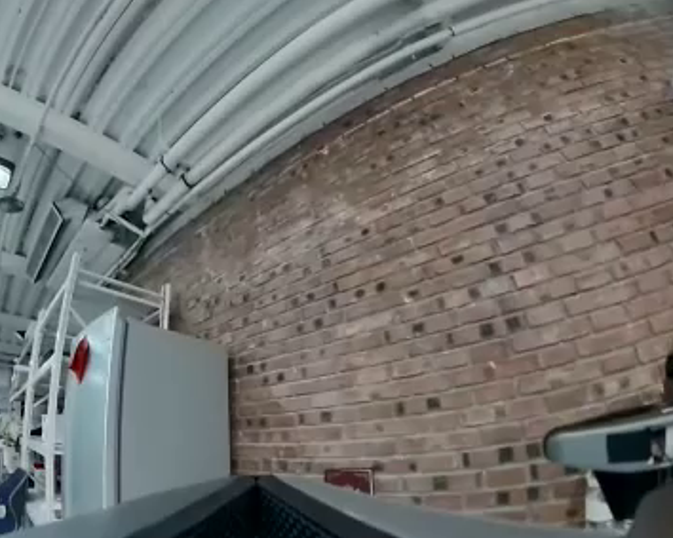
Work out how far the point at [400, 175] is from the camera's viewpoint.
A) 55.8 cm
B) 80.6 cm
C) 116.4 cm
C

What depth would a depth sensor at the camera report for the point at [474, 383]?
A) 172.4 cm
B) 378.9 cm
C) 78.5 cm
C

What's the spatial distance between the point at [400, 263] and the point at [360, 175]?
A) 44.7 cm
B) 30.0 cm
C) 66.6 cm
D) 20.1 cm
A

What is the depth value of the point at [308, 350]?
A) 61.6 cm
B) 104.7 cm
B

